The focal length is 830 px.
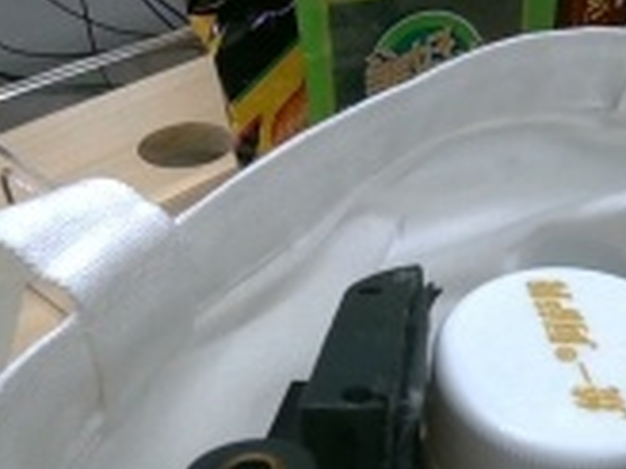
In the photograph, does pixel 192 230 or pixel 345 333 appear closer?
pixel 345 333

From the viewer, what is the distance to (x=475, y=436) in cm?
6.6

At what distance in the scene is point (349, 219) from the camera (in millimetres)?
227

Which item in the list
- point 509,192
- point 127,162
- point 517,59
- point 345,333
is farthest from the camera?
point 127,162

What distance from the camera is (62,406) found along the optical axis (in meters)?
0.14

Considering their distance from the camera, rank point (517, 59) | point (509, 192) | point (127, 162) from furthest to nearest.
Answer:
point (127, 162) → point (509, 192) → point (517, 59)

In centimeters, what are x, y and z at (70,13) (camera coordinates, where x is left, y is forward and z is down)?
(56.5, 218.8, -53.2)

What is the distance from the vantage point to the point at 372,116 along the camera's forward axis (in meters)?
0.19

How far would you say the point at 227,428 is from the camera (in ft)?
0.63

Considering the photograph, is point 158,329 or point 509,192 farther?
point 509,192

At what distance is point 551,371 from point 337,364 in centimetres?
2.2

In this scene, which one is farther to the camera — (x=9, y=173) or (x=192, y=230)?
(x=9, y=173)

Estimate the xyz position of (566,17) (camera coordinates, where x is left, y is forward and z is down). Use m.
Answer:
(-0.106, 0.338, -0.092)

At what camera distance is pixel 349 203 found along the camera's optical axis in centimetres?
21.1

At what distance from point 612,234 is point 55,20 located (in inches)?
83.24

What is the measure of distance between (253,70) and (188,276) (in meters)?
0.22

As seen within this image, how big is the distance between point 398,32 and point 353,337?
9.93 inches

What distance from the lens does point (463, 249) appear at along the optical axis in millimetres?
259

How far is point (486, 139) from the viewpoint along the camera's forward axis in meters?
0.24

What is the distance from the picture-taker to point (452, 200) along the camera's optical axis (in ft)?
0.85

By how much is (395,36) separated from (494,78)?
0.11 m

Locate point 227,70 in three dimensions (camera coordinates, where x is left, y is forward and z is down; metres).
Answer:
(0.034, 0.372, -0.070)

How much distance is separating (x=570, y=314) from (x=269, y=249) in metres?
0.12
